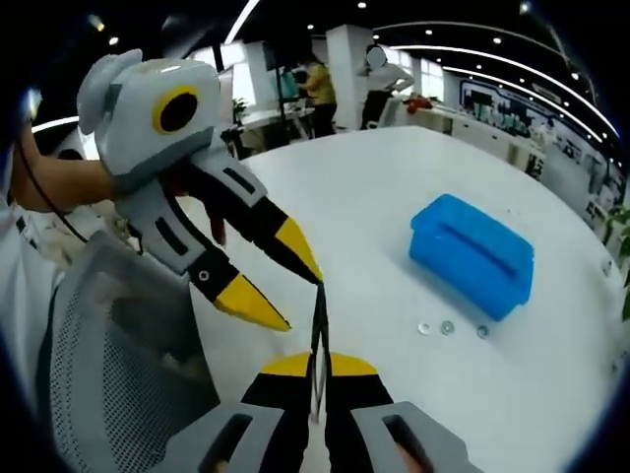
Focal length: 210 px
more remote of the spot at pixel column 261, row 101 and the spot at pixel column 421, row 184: The spot at pixel column 261, row 101
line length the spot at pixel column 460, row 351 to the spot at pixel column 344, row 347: 120mm
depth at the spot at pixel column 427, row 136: 725mm
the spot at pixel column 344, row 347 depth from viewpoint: 179mm
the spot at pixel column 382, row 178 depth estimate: 412mm
